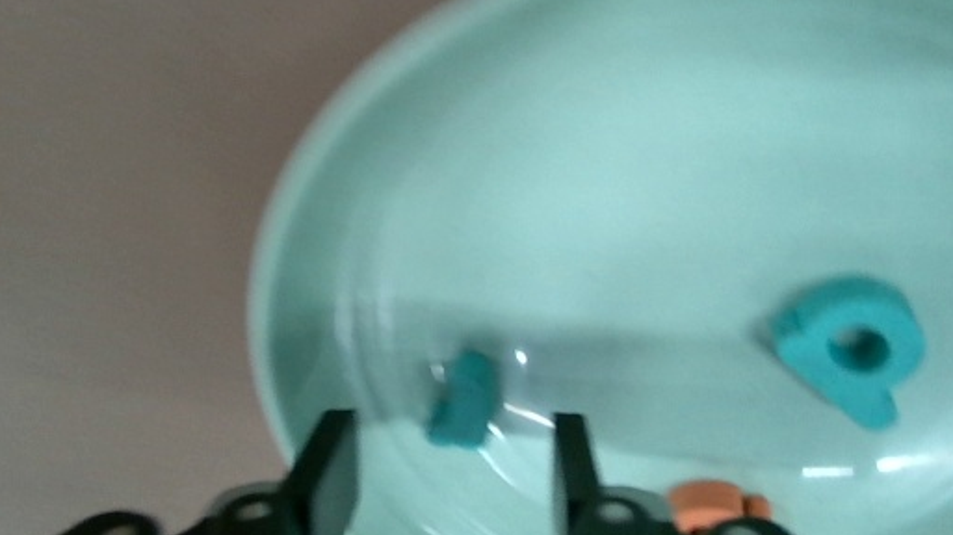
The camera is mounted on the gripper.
> What's the offset between my fingertips and the green plate @ column 688, row 208, per axis of my own frame?
The fingertips need to go 46 millimeters to the right, 59 millimeters up and 18 millimeters back.
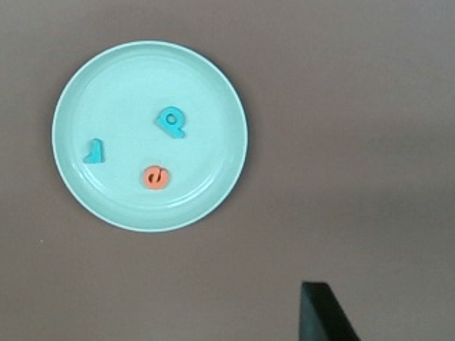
> What's the offset between my fingertips and the green plate @ column 108, row 94, per axis of my own frame?
The fingertips need to go 61 millimeters to the left, 15 millimeters up and 404 millimeters forward.
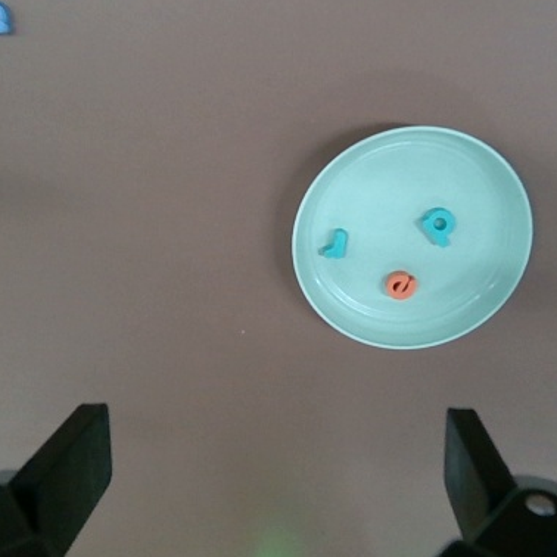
> What's the offset between my fingertips and the green plate @ column 479, row 189, per axis of my own frame?
The fingertips need to go 146 millimeters to the right, 43 millimeters up and 316 millimeters forward.
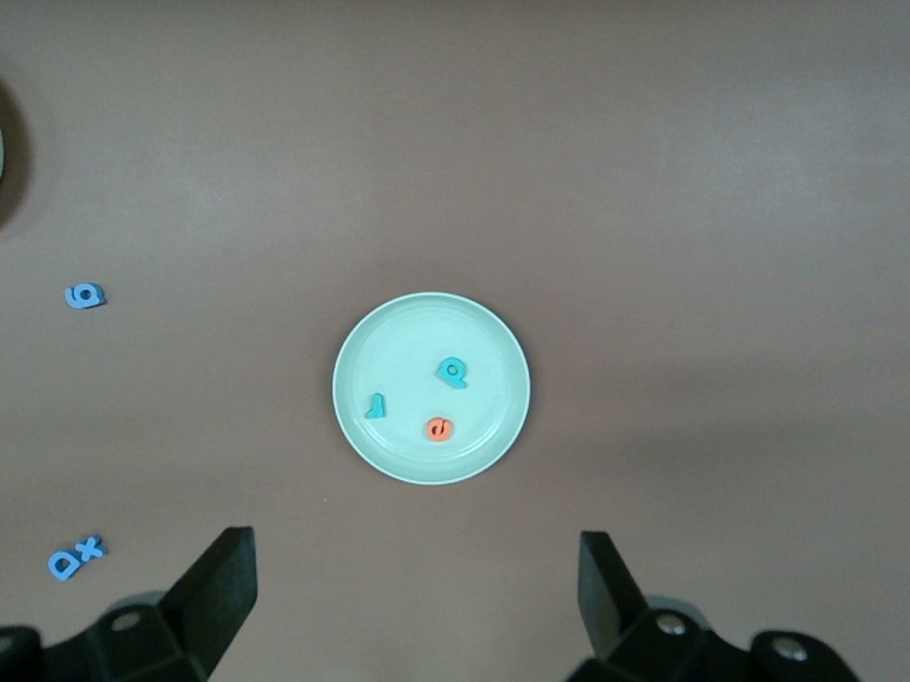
> What's the offset between my fingertips and the green plate @ column 413, row 336, per axis of my own frame?
The fingertips need to go 32 millimeters to the left, 20 millimeters up and 405 millimeters forward.
